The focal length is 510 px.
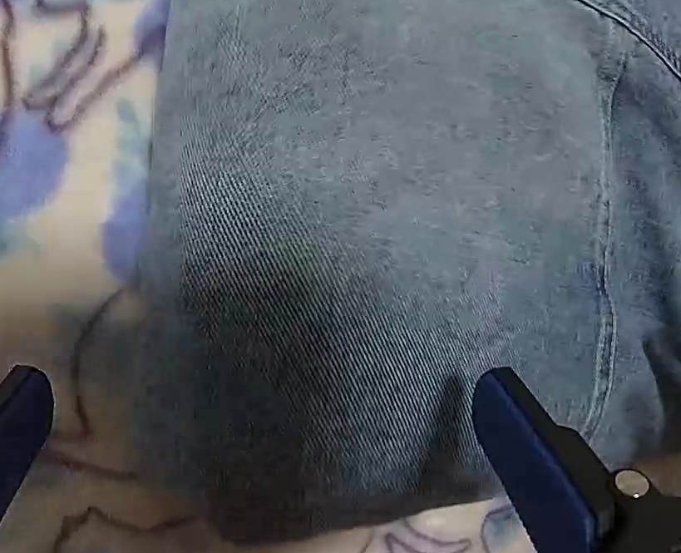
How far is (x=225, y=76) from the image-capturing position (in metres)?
0.109

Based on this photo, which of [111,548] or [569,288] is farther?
[569,288]

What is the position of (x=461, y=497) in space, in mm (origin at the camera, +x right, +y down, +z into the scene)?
(38, 66, 141)

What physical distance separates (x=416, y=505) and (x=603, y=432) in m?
0.092

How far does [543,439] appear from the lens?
0.090m

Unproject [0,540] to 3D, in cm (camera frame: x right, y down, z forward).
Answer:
(-9.0, 7.8, 10.7)

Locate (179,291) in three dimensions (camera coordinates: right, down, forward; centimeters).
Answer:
(-3.6, 0.4, 11.2)

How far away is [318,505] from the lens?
12.4cm

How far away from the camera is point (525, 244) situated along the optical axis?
0.476 ft

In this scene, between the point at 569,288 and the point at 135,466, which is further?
the point at 569,288

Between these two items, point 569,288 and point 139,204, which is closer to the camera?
point 139,204

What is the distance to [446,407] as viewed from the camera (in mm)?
129

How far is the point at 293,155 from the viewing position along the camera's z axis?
0.369 ft

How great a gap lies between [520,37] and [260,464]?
0.143m

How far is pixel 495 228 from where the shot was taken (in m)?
0.139

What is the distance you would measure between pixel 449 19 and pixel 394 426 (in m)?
0.110

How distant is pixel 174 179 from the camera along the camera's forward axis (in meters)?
0.111

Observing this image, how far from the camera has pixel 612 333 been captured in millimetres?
170

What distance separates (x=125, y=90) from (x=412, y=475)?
4.94 inches

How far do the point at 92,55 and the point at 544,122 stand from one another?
134 mm

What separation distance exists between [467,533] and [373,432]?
0.072m
